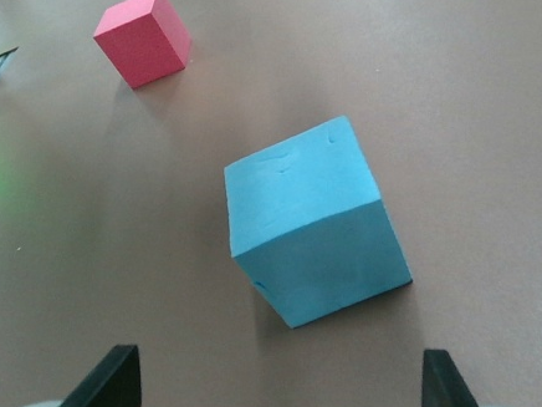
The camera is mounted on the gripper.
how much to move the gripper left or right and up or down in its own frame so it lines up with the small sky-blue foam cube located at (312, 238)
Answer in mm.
9mm to the right, 35mm up.
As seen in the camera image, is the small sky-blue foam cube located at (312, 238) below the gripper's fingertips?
No.
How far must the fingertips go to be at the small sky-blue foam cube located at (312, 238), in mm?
Approximately 48mm.
